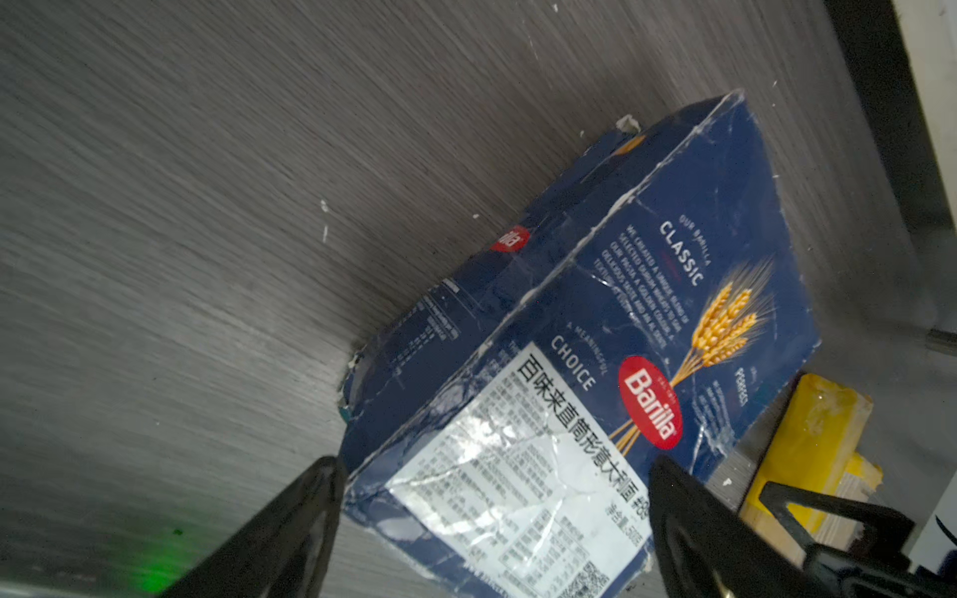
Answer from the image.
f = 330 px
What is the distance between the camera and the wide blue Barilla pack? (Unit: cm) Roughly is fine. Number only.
12
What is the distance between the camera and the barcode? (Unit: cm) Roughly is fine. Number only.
13
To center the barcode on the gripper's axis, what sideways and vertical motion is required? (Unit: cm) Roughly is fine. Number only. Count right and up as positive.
4, -6
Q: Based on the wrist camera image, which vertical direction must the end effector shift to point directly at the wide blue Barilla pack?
up
